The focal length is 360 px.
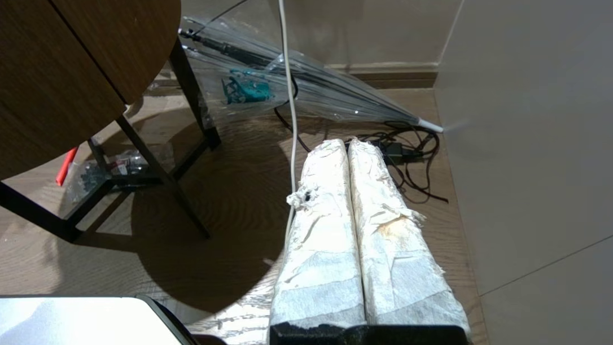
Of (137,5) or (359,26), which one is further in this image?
(359,26)

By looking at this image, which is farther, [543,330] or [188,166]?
[188,166]

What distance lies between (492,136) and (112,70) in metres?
0.534

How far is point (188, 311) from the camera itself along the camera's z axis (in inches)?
26.67

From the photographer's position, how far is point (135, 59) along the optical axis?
35.0 centimetres

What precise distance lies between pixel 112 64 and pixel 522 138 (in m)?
0.509

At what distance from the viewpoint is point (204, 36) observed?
0.784 meters

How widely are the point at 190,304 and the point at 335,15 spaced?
631 millimetres

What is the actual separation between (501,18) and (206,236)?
654 millimetres

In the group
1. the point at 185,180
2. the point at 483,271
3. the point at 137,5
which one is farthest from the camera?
the point at 185,180

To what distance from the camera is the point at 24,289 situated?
0.713m

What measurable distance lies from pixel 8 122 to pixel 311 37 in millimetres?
601

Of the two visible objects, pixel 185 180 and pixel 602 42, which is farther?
pixel 185 180

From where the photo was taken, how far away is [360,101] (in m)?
0.819

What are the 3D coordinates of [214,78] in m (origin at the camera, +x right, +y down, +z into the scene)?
(-0.198, -0.201, 0.775)

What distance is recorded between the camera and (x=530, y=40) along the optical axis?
0.461 m

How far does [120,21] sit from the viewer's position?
1.040ft

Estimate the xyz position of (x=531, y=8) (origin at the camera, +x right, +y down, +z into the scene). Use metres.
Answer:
(0.291, -0.212, 0.457)

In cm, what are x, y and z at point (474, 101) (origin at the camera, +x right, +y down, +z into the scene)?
(29.5, -12.5, 62.6)

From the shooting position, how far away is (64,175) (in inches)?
32.58

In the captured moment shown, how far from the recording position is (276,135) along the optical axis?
35.50 inches

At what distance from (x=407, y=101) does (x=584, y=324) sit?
570mm

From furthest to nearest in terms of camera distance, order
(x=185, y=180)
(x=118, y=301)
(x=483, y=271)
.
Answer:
(x=185, y=180) > (x=483, y=271) > (x=118, y=301)
